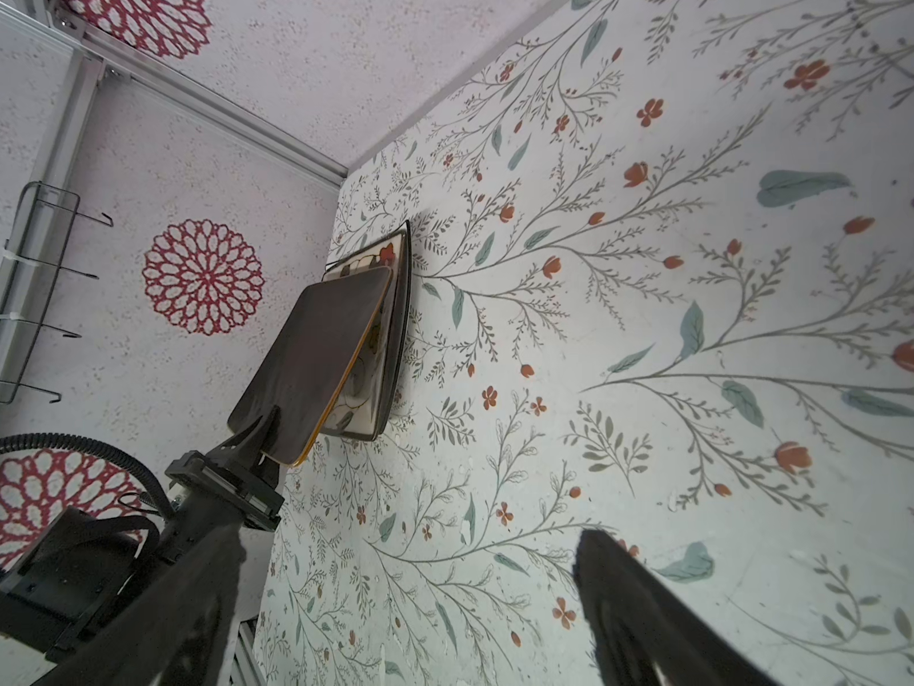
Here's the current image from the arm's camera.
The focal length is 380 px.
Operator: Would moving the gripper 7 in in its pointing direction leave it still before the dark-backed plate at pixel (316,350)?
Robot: Yes
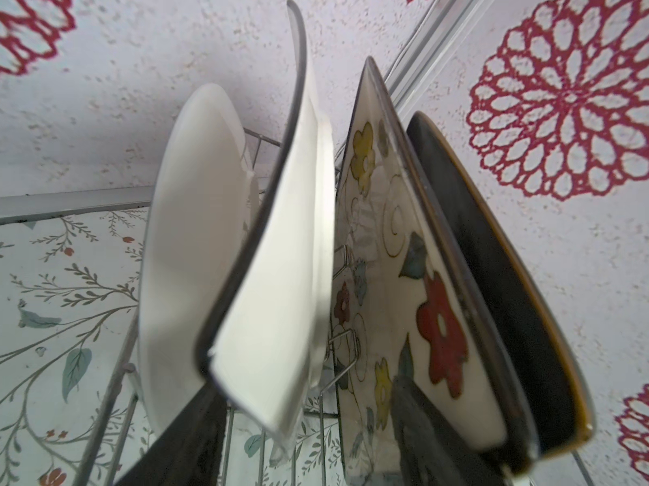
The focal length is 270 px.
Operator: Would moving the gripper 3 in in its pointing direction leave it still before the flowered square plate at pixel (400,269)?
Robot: No
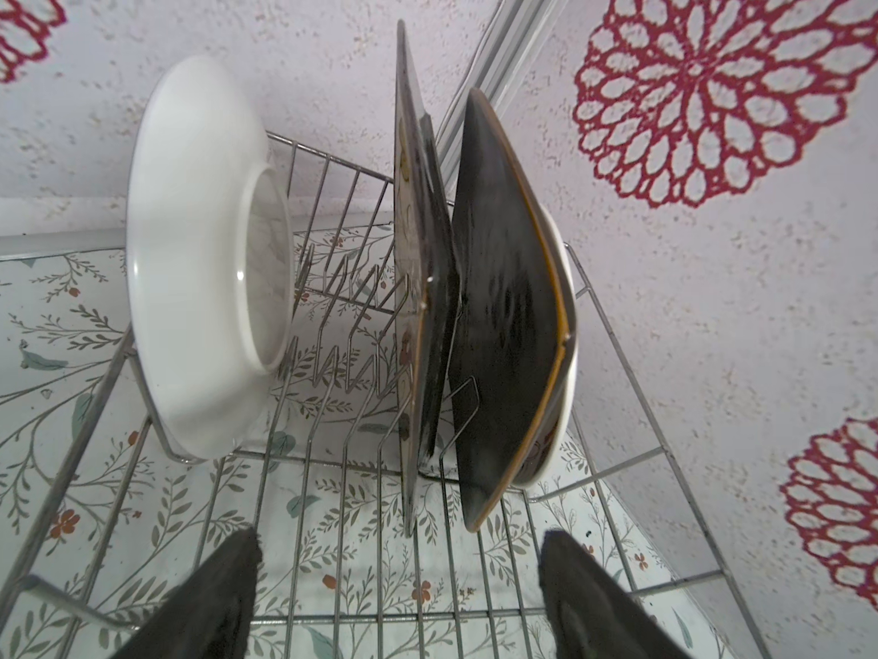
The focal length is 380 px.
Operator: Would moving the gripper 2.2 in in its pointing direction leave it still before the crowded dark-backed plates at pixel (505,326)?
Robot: Yes
